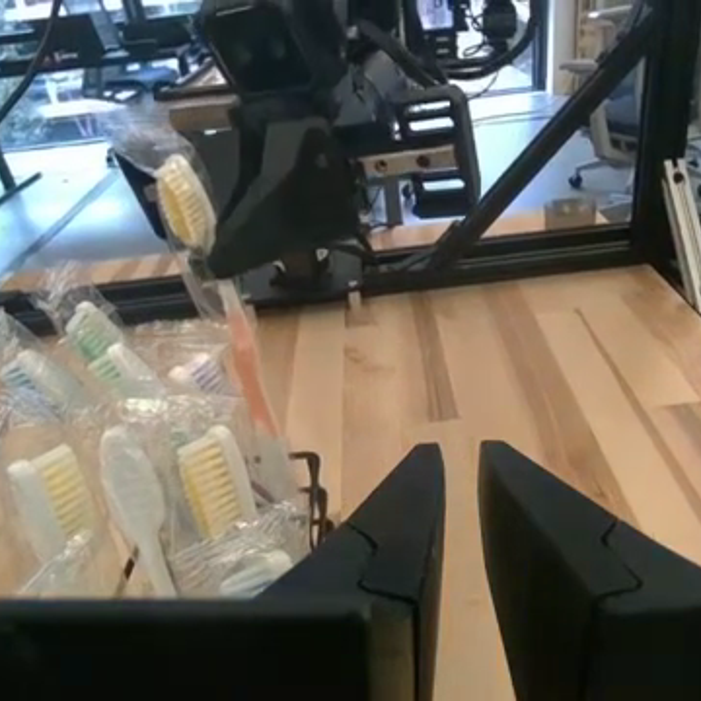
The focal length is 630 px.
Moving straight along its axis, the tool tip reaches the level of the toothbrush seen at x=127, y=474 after 4.6 cm.
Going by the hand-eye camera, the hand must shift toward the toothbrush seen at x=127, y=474 down.
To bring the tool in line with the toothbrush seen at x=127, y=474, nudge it left.
